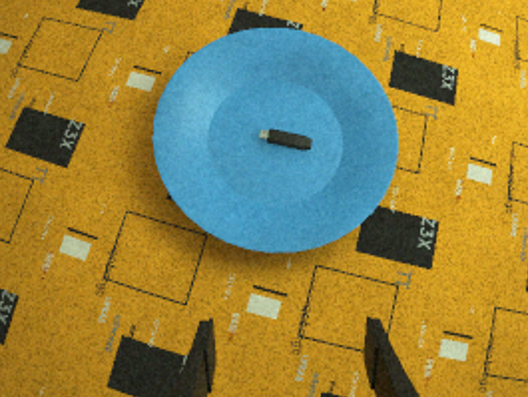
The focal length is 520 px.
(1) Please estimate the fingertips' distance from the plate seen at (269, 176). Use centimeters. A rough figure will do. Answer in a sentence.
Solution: The distance separating the plate seen at (269, 176) from the fingertips is 26 cm.
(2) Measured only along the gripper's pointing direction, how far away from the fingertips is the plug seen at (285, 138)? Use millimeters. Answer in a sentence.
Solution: Along where the gripper points, the separation between its tips and the plug seen at (285, 138) is 275 mm.
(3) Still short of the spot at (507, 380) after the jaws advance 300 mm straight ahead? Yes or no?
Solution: no
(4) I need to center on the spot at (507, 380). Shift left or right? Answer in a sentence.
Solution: The lateral correction needed for the spot at (507, 380) is to the right.
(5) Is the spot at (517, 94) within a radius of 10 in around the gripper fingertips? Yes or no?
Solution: no
